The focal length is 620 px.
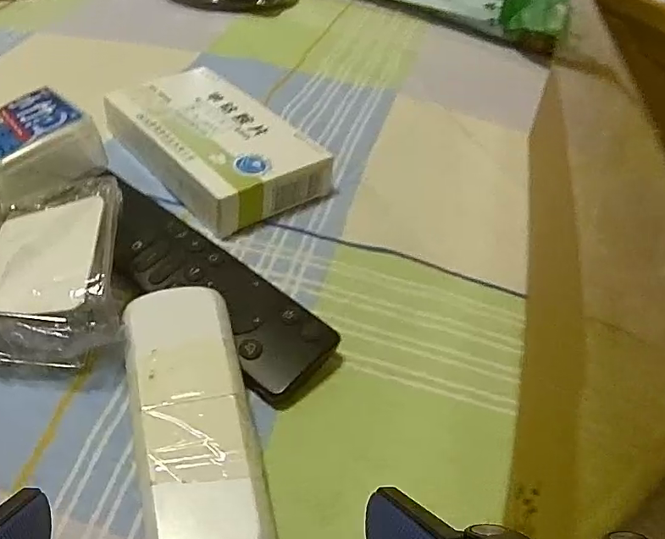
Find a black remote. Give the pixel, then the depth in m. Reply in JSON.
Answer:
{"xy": [230, 289], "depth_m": 0.252}

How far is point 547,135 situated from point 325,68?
0.578 feet

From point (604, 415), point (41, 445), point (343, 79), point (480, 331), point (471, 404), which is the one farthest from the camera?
point (343, 79)

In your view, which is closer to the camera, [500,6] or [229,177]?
[229,177]

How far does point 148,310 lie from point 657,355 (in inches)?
6.71

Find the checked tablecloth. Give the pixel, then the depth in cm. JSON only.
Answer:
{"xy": [417, 217], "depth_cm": 33.3}

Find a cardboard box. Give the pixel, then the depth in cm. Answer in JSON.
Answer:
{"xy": [620, 234], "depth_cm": 17.8}

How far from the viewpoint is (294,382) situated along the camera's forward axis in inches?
9.06

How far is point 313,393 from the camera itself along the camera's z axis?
0.239 metres

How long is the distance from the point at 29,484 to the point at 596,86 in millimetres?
266

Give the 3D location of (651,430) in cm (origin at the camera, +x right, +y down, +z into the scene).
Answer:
(7.0, 3.1, 12.0)

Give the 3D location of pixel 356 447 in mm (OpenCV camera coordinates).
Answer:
(10, 64, 225)

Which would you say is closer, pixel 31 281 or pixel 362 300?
pixel 31 281

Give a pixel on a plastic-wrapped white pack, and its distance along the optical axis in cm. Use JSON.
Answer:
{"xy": [44, 277], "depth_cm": 21.5}

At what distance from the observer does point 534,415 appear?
0.221 metres

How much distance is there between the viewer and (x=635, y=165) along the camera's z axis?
175mm

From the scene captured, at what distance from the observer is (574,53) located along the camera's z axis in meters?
0.302

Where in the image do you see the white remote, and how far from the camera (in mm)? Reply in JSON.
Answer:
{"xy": [201, 437], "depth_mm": 193}

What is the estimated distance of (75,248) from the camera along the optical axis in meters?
0.222

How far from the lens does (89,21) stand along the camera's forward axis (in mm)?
470

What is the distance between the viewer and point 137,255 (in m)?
0.259
